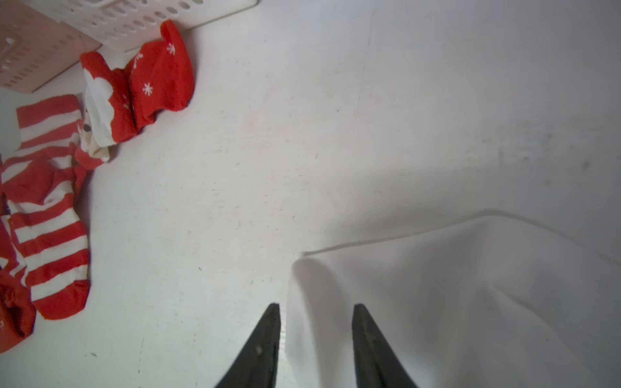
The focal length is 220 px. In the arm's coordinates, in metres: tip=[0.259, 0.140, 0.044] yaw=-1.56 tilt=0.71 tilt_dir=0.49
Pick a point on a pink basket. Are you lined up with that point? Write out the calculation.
Pink basket: at (57, 46)
Where the gripper would land if lowered vertically: (333, 297)
Gap right in the picture ≈ -0.338 m
Gap up in the picture ≈ 0.236 m
Picture right, in the arm's axes = (cos(yaw), sin(yaw)) = (cos(-1.56), sin(-1.56)) = (0.011, -1.000)
Picture up, in the arm's axes = (-sin(yaw), cos(yaw)) = (1.000, 0.011)
Move = gap right · picture right + gap up · picture up = -0.338 · (0.011, -1.000) + 0.236 · (1.000, 0.011) = (0.232, 0.341) m
Goal = tip + move = (0.259, 0.140) + (0.232, 0.341) = (0.491, 0.481) m
Distance to move = √(0.232² + 0.341²) = 0.412 m
Lined up (within 0.02 m)? 0.412 ≥ 0.02, so no
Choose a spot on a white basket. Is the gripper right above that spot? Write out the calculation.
White basket: at (124, 23)
Where the gripper would land if lowered vertically: (333, 297)
Gap right in the picture ≈ -0.193 m
Gap up in the picture ≈ 0.209 m
Picture right, in the arm's axes = (cos(yaw), sin(yaw)) = (cos(-1.56), sin(-1.56)) = (0.011, -1.000)
Picture up, in the arm's axes = (-sin(yaw), cos(yaw)) = (1.000, 0.011)
Move = gap right · picture right + gap up · picture up = -0.193 · (0.011, -1.000) + 0.209 · (1.000, 0.011) = (0.207, 0.195) m
Goal = tip + move = (0.259, 0.140) + (0.207, 0.195) = (0.466, 0.335) m
Distance to move = √(0.207² + 0.195²) = 0.284 m
Lined up (within 0.02 m)? 0.284 ≥ 0.02, so no
